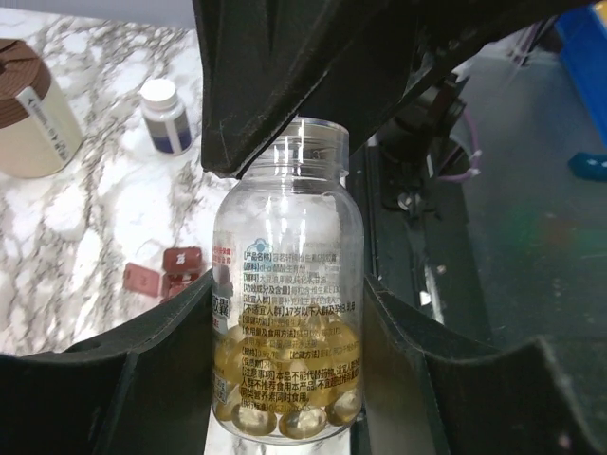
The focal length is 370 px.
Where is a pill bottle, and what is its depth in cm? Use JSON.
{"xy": [285, 237], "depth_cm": 10.4}
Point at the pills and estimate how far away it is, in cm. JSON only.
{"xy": [285, 417], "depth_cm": 10.5}
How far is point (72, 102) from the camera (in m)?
0.522
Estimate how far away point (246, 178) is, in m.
0.115
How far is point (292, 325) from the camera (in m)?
0.104
